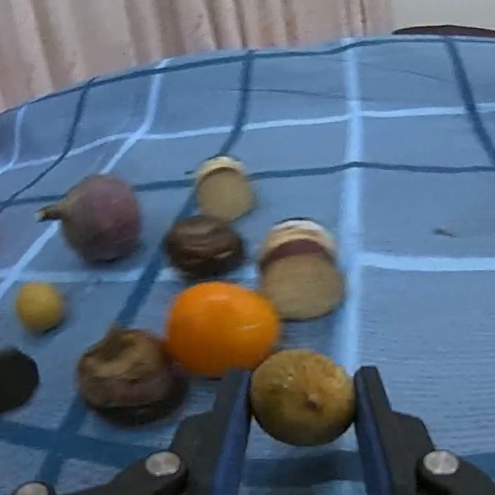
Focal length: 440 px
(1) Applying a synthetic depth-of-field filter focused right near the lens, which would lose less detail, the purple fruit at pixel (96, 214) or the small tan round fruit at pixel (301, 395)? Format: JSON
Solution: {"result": "the small tan round fruit"}
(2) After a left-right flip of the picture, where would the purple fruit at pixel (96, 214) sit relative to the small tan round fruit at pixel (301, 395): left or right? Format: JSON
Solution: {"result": "right"}
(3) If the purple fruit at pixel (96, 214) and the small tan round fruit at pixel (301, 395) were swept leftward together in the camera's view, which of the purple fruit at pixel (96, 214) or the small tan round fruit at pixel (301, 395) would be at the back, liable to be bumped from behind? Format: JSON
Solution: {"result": "the small tan round fruit"}
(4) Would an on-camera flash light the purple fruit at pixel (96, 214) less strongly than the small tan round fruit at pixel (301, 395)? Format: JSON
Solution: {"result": "yes"}
